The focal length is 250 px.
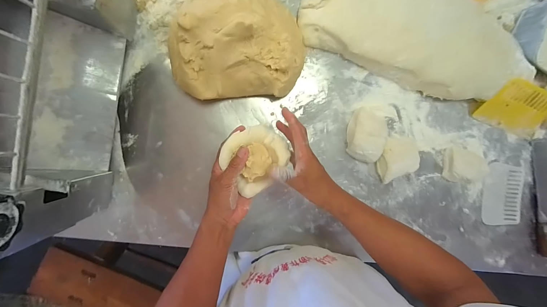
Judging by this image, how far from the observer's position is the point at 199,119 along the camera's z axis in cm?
57.1

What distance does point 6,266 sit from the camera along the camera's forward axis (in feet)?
4.525

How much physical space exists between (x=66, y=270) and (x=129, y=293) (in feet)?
0.612

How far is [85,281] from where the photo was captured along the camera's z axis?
72.4 centimetres

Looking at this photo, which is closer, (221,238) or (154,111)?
(221,238)

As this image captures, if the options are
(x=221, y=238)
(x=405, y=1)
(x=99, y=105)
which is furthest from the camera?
(x=405, y=1)

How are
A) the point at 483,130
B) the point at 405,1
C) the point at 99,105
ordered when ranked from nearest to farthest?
the point at 99,105, the point at 405,1, the point at 483,130

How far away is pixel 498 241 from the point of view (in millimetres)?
672

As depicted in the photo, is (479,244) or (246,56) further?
(479,244)

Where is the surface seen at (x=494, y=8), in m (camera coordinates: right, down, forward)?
(0.575, -0.378, 0.643)

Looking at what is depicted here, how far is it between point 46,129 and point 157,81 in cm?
22.0

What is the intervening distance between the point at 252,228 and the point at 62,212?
367mm

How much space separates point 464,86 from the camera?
23.28 inches

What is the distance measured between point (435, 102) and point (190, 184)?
64.5 centimetres

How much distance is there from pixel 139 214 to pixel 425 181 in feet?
2.329

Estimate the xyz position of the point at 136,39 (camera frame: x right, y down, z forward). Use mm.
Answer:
(-307, -255, 552)

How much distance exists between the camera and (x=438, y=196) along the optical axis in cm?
64.2

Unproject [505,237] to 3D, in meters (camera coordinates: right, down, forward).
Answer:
(0.632, 0.230, 0.672)

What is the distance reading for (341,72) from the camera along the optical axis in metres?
0.611

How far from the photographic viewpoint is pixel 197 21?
18.00 inches

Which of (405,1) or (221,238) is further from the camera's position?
(405,1)

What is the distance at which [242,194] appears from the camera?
429 mm

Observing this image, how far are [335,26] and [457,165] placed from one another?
45.5cm
